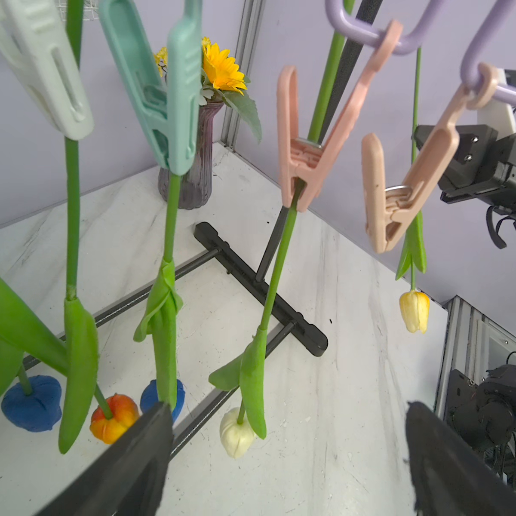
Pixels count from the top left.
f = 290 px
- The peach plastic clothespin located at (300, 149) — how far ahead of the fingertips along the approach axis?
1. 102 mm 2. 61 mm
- 2
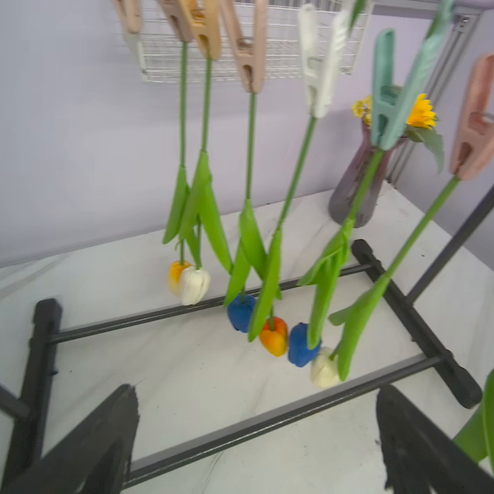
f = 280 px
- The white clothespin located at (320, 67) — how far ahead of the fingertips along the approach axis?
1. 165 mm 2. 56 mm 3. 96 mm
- 3
